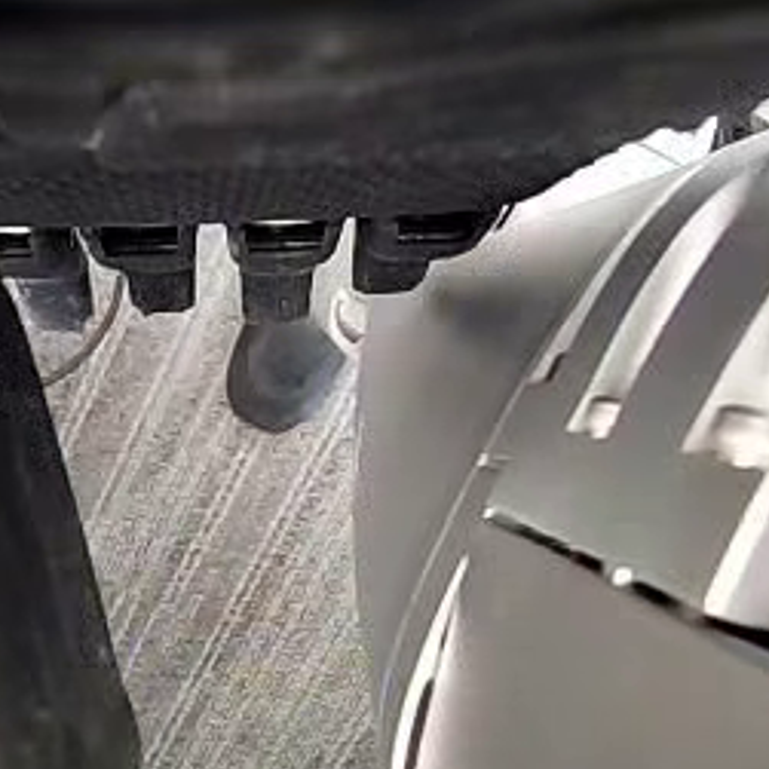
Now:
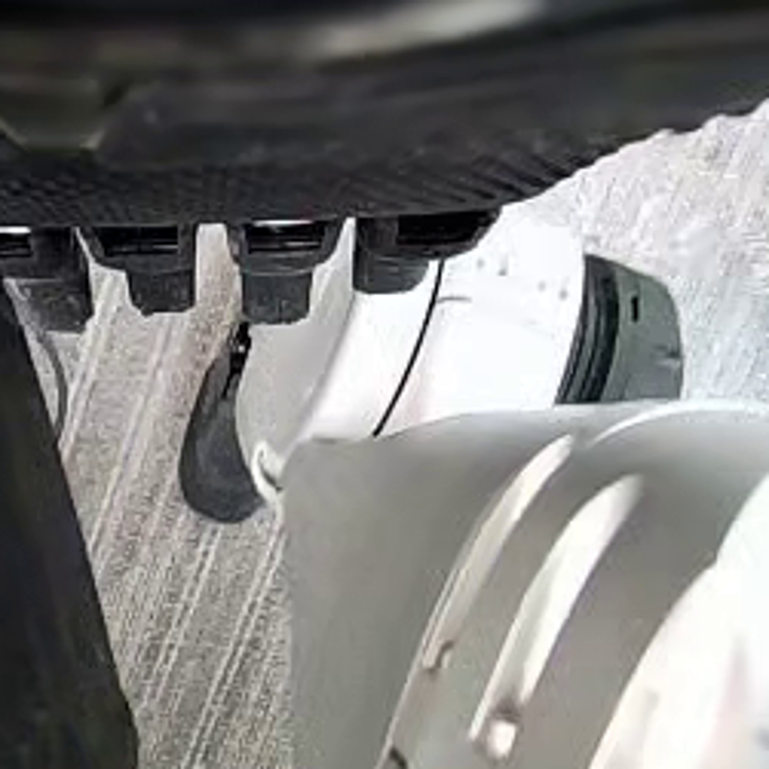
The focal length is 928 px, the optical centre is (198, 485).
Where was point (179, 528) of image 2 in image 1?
[219, 434]
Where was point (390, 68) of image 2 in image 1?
on the gripper
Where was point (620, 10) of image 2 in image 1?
on the gripper
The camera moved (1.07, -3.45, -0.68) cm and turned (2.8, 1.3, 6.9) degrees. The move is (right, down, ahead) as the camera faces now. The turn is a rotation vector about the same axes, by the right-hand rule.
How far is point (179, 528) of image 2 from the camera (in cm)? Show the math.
Same point in image 1: (219, 434)
Lens distortion: small
Corrected for the turn = (219, 434) rotated by (-2.8, -1.3, -6.9) degrees = (194, 478)
Parallax in y = 478 - 528 = -50 px
Pixels from centre = 478 - 485 = -7 px
Depth = (focal length · move down - pixels from centre · move ahead) / parallax = (928 · (-3.45) - (-7) · (-0.68)) / (-50) = (-3201.6 - 4.76) / (-50) = -3206.36 / (-50) = 64.1 cm
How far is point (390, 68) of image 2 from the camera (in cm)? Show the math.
Same point in image 1: it moves with the camera, so can't triangulate
Estimated depth ≈ 5.6 cm
